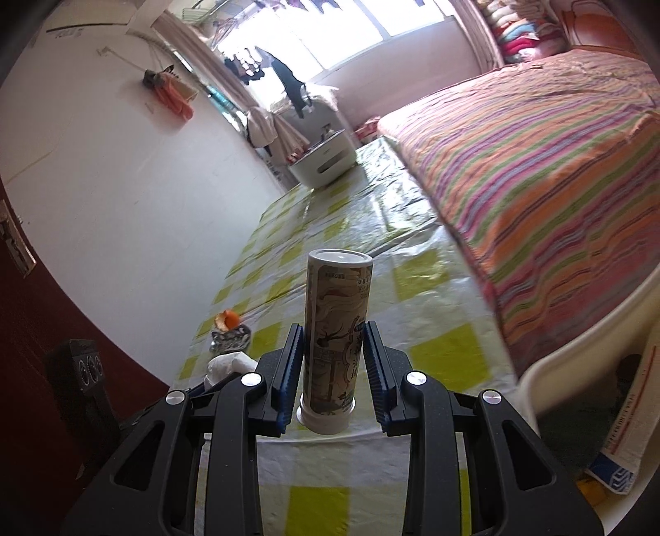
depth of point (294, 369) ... 9.5 centimeters
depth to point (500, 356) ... 14.0 centimeters
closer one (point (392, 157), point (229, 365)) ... Point (229, 365)
